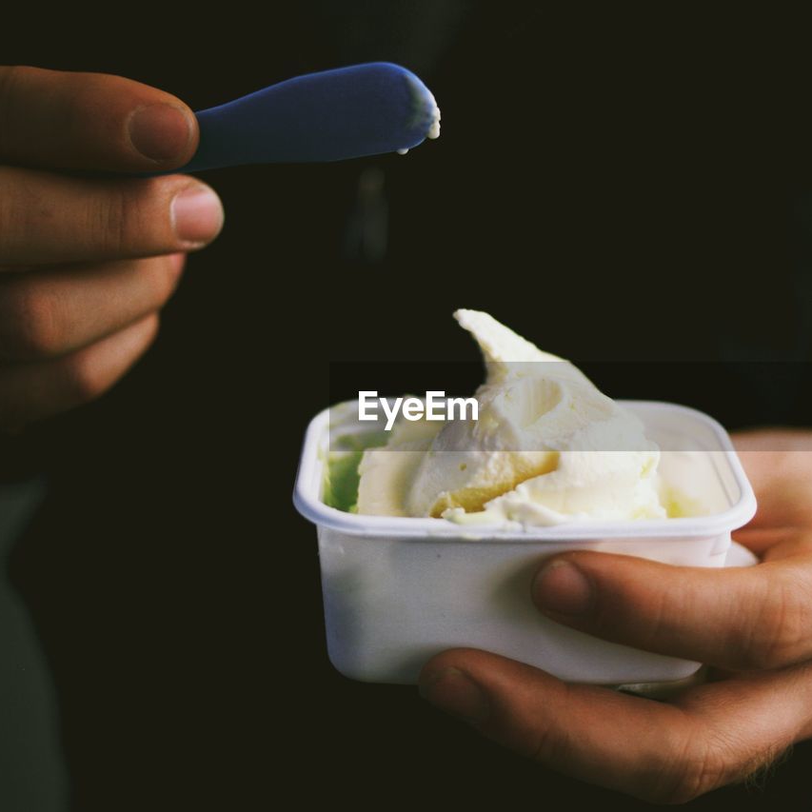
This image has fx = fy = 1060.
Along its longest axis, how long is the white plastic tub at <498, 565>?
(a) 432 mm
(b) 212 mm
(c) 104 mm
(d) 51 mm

(c)

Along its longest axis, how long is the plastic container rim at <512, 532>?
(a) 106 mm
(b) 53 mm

(a)

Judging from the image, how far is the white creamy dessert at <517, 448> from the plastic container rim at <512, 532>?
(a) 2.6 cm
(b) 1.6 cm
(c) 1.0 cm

(a)

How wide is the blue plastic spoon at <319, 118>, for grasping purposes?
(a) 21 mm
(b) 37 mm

(a)

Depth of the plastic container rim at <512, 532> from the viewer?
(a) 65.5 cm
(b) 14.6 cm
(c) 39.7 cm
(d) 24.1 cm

(d)

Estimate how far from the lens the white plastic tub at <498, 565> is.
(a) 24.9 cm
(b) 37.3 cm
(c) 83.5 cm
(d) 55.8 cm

(a)

